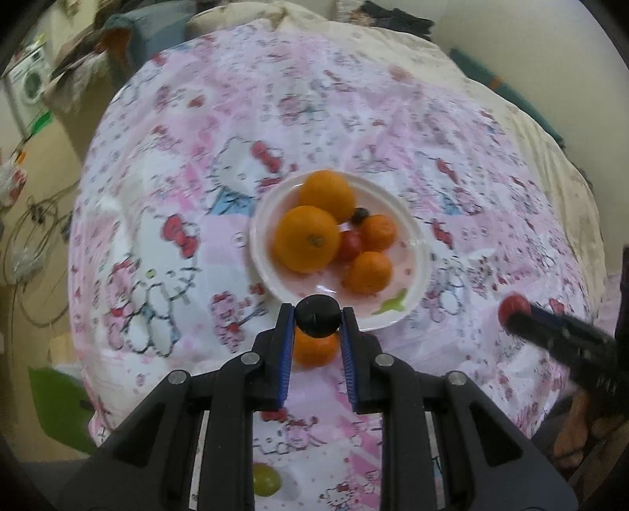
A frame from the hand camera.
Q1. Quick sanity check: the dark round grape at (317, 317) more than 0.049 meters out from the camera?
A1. yes

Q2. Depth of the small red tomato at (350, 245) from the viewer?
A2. 0.244 meters

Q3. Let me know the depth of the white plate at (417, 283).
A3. 0.243 meters

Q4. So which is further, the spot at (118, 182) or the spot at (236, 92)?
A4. the spot at (236, 92)

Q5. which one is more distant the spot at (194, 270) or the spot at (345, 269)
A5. the spot at (345, 269)

